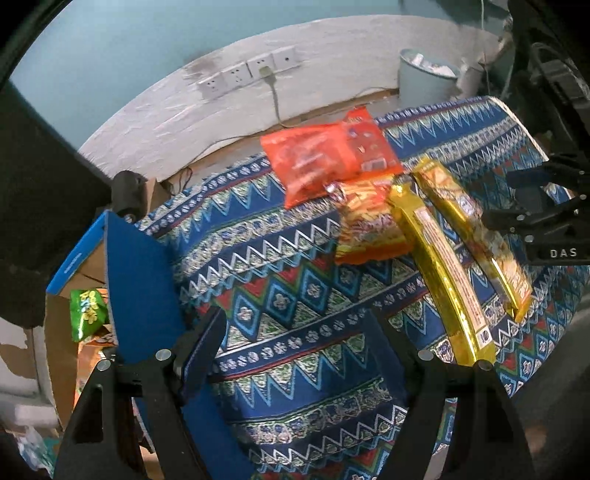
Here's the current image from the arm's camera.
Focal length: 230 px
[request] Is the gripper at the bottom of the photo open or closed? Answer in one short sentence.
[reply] The gripper is open.
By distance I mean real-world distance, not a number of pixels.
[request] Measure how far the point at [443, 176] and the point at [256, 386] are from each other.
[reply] 30.0 centimetres.
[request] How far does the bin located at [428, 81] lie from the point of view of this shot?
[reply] 49.3 centimetres.
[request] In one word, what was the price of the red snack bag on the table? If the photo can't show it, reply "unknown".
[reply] Unknown
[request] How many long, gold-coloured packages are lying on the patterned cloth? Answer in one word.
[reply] Two
